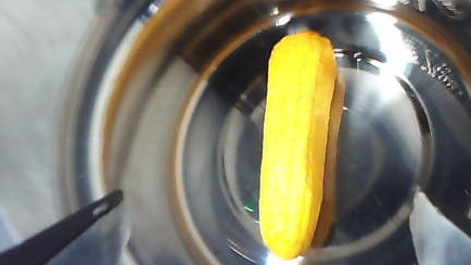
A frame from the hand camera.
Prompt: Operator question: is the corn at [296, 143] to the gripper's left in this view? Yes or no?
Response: no

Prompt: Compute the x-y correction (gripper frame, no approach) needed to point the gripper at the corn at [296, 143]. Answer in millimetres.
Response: You'd move 15 millimetres to the right and 42 millimetres down.

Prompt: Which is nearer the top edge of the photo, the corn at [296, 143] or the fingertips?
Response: The corn at [296, 143] is closer to the top edge than the fingertips.

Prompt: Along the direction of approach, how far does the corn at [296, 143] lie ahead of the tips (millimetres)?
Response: Estimated 125 millimetres.

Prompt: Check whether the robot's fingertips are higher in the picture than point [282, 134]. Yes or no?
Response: No.

